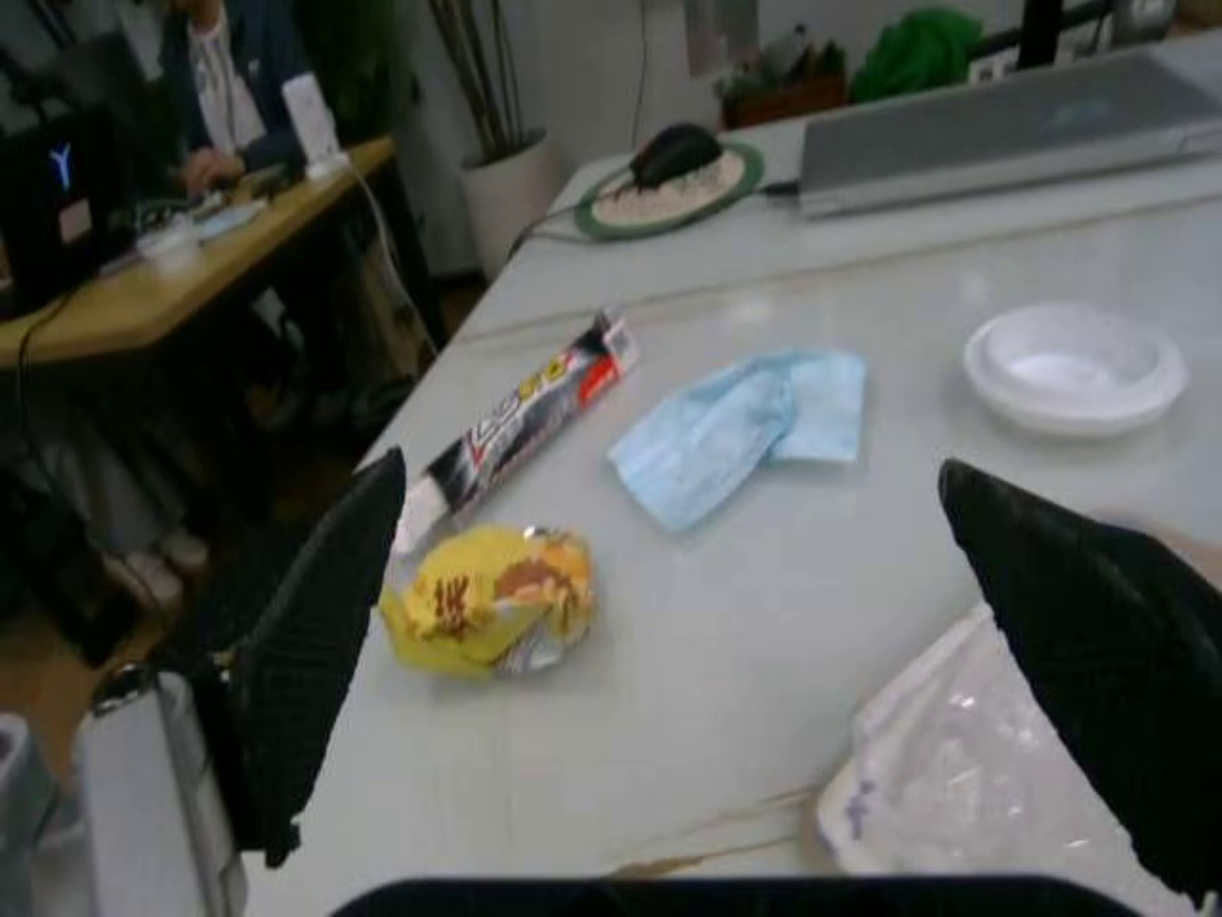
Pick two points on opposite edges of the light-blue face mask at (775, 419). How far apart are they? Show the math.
Actual span ≈ 14.4 cm
Endpoints: (623, 483), (863, 383)
Span in the image = √((863 − 623)² + (483 − 383)²) = 260 px
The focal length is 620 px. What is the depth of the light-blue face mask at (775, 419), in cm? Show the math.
Depth = focal length × actual span ÷ span in the image = 620 × 14.4 ÷ 260 = 34.3 cm
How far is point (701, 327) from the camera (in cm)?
46.7
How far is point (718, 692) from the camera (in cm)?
26.2
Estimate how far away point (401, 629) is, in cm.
28.4
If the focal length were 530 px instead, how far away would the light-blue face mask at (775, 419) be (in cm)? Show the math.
Depth = focal length × actual span ÷ span in the image = 530 × 14.4 ÷ 260 = 29.4 cm
